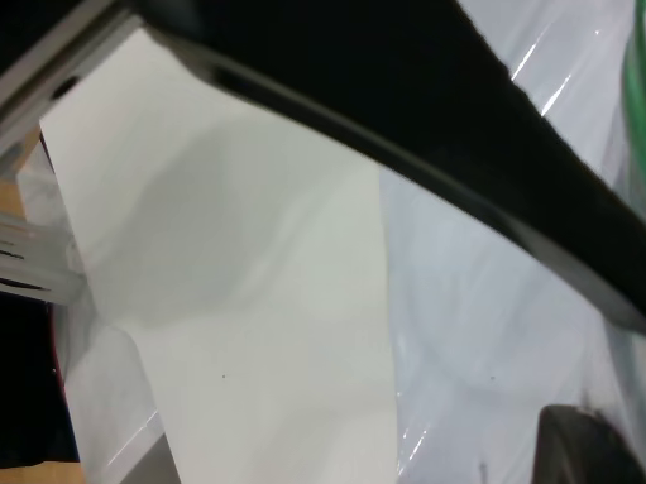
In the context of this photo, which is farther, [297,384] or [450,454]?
[297,384]

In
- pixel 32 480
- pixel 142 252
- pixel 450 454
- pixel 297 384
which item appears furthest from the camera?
pixel 32 480

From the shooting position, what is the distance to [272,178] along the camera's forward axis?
42.5 cm

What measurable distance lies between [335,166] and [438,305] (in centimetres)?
10.5

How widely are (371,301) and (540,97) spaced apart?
0.371 feet

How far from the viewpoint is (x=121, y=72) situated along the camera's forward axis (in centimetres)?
59.5

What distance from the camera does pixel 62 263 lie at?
130.1 cm

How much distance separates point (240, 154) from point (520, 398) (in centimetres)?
23.8

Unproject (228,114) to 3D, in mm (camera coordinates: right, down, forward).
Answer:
(-58, -79, 473)

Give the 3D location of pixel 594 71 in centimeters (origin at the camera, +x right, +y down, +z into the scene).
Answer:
(10.1, -6.4, 29.4)

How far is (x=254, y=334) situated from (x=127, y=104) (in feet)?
0.83

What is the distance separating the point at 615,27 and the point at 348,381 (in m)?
0.18

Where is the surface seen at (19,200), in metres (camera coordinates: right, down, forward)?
(-0.621, -0.086, 1.570)

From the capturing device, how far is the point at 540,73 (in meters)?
0.31

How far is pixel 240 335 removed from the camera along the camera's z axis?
41.1 cm

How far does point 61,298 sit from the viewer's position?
123.5 centimetres

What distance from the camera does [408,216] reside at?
0.34m

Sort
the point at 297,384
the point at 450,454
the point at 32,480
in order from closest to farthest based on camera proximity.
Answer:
the point at 450,454, the point at 297,384, the point at 32,480

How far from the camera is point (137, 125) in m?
0.56

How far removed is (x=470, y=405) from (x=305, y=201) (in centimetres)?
15.0

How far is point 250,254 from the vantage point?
42.2cm

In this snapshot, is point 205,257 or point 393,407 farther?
point 205,257

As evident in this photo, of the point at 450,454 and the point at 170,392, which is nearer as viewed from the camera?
the point at 450,454
